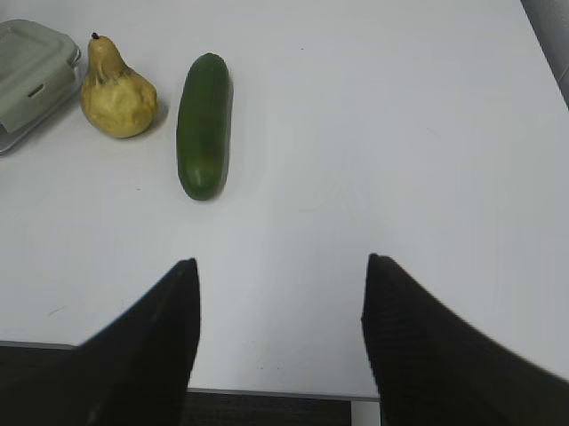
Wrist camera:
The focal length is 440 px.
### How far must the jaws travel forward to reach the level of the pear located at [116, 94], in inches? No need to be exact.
Around 12 inches

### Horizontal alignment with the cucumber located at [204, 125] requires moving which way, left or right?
Left

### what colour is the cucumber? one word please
green

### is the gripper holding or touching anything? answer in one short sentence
no, the gripper isn't holding or touching anything.

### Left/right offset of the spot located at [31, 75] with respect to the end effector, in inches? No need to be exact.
Left 9 inches

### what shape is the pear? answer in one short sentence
it's round at the bottom and narrows to a thin neck at the top.

